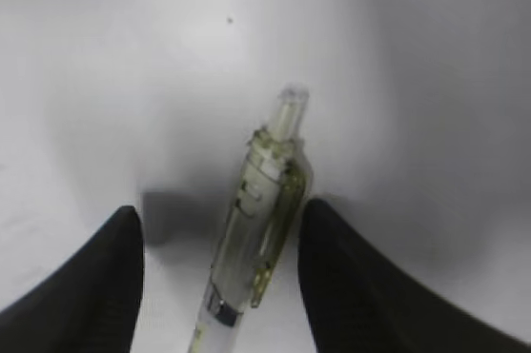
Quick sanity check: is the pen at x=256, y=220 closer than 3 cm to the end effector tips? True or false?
true

